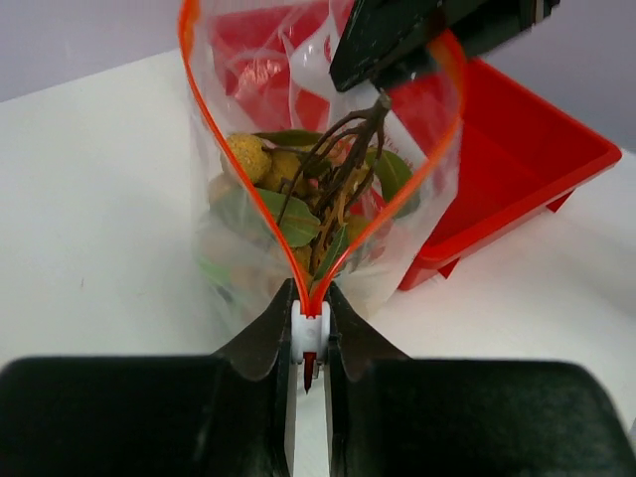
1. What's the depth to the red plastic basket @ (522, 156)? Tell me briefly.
Around 47.5 cm.
